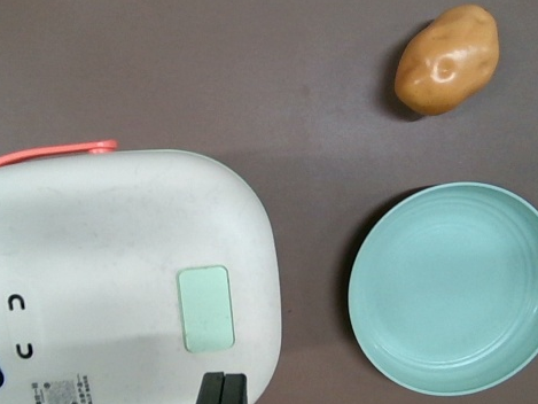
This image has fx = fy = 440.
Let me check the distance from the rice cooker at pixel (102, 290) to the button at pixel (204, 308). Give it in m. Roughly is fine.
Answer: 0.05 m
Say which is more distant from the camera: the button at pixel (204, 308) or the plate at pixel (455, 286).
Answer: the plate
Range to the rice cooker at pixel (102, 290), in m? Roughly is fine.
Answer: 0.22 m
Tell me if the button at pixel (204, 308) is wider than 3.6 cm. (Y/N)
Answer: N
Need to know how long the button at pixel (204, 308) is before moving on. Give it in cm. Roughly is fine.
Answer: 4 cm
